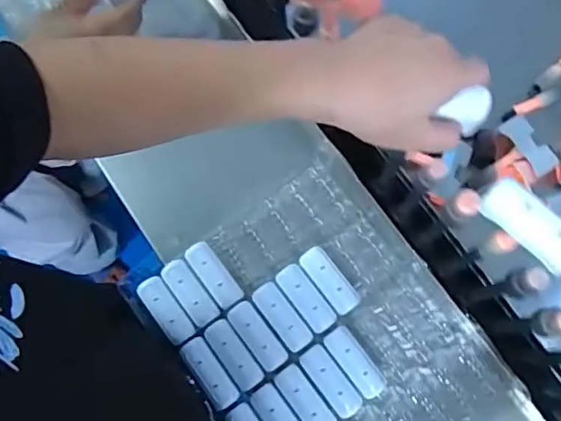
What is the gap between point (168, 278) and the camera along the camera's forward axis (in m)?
0.587

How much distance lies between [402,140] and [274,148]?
0.915 feet

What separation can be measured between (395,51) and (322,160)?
0.920 ft

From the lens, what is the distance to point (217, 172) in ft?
2.172

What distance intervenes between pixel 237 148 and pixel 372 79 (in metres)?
0.315

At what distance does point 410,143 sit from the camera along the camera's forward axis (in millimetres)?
386

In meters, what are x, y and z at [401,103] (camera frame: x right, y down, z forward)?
(0.083, -0.073, 0.374)

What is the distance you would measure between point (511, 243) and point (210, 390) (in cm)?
32.7

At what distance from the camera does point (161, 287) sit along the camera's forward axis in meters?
0.588

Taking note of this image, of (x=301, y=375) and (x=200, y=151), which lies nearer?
(x=301, y=375)

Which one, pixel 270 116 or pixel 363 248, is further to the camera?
pixel 363 248

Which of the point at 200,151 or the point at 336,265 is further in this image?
the point at 200,151

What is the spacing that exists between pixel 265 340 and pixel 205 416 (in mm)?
96

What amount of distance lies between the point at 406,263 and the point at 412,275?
0.016m

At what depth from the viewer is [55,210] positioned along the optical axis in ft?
3.308

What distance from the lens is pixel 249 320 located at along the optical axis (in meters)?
0.577

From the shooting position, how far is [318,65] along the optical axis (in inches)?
14.06

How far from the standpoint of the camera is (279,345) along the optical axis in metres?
0.573

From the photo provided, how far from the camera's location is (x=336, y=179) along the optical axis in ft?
2.059

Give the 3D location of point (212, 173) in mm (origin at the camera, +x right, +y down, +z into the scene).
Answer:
(-82, -44, 663)

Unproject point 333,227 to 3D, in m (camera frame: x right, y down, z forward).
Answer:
(0.058, 0.019, 0.609)

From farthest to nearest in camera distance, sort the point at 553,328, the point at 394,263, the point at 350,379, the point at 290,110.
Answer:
the point at 394,263, the point at 350,379, the point at 553,328, the point at 290,110

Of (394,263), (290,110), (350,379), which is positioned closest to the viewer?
(290,110)
